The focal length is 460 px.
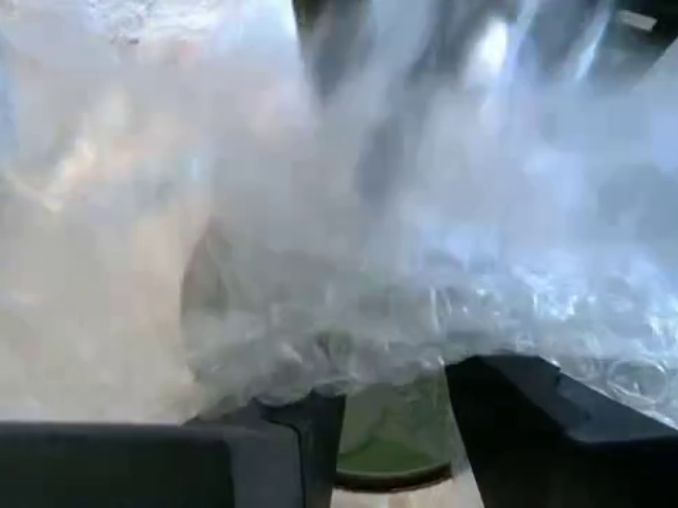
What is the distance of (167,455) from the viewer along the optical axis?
0.04m

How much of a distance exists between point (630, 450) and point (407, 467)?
0.07 meters

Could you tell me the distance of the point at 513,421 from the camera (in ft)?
0.22

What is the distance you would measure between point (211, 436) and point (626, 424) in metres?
0.05

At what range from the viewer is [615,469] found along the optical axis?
1.70 inches

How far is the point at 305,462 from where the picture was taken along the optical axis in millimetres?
66

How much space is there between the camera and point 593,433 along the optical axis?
2.11 inches

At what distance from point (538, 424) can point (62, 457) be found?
0.178 feet

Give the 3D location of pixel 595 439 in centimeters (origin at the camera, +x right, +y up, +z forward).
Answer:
(2.8, -2.0, 5.0)

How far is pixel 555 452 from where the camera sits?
0.179 ft

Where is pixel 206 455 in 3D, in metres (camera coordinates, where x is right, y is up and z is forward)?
(-0.011, -0.016, 0.037)

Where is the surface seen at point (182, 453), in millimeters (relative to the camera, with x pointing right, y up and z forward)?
(-13, -16, 37)

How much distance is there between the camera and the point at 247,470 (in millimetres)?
45

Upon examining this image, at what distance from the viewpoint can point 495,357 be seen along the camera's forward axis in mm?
79

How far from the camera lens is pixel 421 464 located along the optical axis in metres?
0.10
